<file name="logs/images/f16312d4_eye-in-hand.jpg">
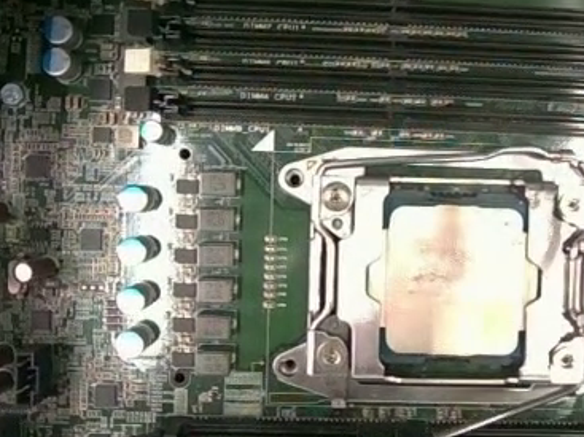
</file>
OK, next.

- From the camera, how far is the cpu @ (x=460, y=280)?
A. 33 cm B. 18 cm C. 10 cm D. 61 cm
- B. 18 cm
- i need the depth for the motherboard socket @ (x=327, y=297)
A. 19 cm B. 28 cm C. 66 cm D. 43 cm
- A. 19 cm
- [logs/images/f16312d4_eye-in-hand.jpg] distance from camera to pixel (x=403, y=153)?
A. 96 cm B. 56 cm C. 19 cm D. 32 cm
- C. 19 cm
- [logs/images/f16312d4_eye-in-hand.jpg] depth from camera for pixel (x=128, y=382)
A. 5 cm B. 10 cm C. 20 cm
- C. 20 cm
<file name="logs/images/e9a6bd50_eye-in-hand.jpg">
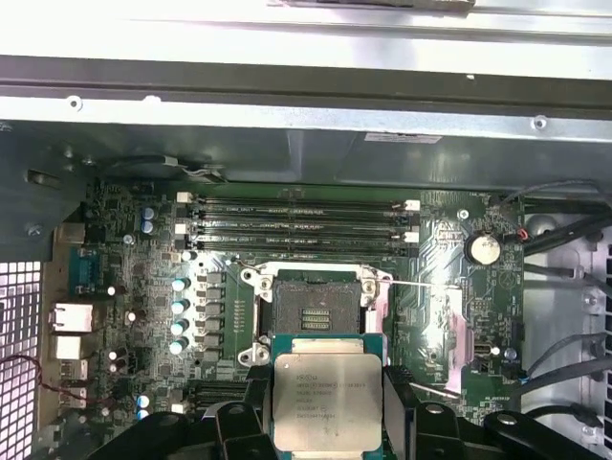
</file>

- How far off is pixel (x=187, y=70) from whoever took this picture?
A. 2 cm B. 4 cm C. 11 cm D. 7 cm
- C. 11 cm
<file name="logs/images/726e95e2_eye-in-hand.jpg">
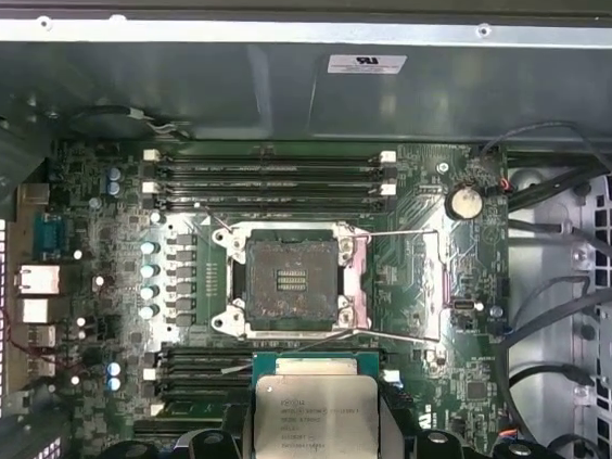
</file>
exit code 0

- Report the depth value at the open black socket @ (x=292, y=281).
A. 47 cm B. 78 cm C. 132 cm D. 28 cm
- D. 28 cm
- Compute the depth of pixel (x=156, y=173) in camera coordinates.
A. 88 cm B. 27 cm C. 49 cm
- B. 27 cm
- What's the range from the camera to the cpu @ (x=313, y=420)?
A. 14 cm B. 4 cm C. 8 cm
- A. 14 cm
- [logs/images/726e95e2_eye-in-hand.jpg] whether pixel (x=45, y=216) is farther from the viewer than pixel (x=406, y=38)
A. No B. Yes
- B. Yes
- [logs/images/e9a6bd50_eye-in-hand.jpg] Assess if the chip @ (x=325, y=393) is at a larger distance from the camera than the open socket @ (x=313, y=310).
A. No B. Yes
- A. No
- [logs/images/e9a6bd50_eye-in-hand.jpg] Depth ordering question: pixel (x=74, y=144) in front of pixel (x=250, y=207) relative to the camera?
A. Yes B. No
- A. Yes
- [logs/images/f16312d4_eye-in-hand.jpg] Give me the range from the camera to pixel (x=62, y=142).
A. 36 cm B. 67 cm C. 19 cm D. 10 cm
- C. 19 cm
